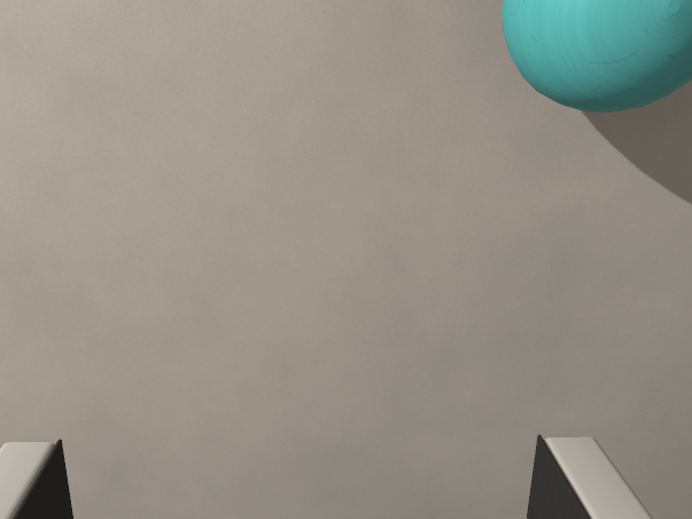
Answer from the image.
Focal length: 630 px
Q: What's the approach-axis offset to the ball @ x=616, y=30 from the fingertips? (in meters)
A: It's 0.047 meters.
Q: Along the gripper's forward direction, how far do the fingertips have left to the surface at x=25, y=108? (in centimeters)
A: Close to 10.1 centimeters.
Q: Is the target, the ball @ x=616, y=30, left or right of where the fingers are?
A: Looks like right.
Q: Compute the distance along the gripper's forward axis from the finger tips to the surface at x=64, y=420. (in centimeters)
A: Still 10.7 centimeters.
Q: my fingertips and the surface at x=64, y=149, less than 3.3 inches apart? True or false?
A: False
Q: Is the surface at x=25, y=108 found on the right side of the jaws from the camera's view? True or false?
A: False
